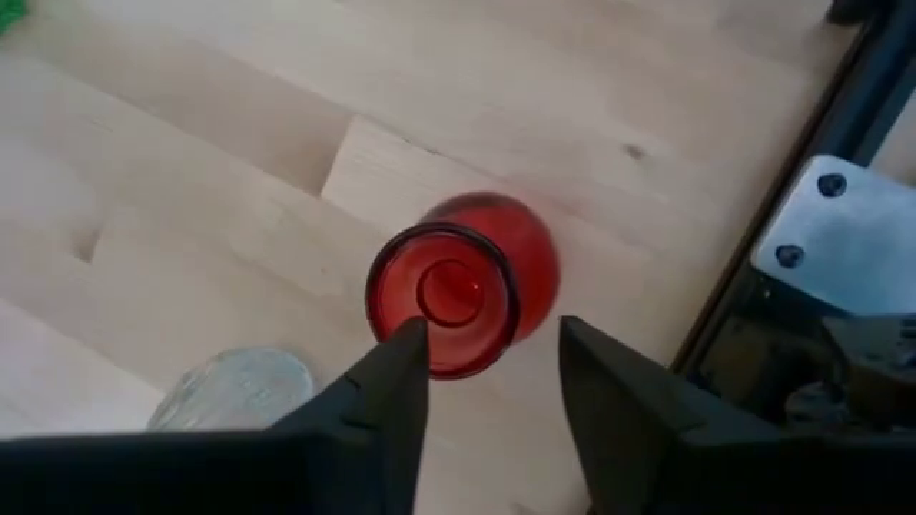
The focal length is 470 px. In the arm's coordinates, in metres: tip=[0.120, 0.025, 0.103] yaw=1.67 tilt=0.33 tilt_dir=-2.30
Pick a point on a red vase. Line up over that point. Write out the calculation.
Red vase: at (461, 283)
Going straight down, the gripper lands at: (509, 315)
Gap right in the picture ≈ -0.014 m
Gap up in the picture ≈ 0.008 m
Picture right, in the arm's axes = (cos(yaw), sin(yaw)) = (cos(1.67), sin(1.67)) = (-0.099, 0.995)
Picture up, in the arm's axes = (-sin(yaw), cos(yaw)) = (-0.995, -0.099)
Move = gap right × picture right + gap up × picture up = -0.014 × (-0.099, 0.995) + 0.008 × (-0.995, -0.099) = (-0.007, -0.015) m
New position = tip + move = (0.120, 0.025) + (-0.007, -0.015) = (0.113, 0.010) m
Distance to move = √((-0.007)² + (-0.015)²) = 0.017 m
Lined up before moving (within 0.02 m)? 0.017 < 0.02, so yes
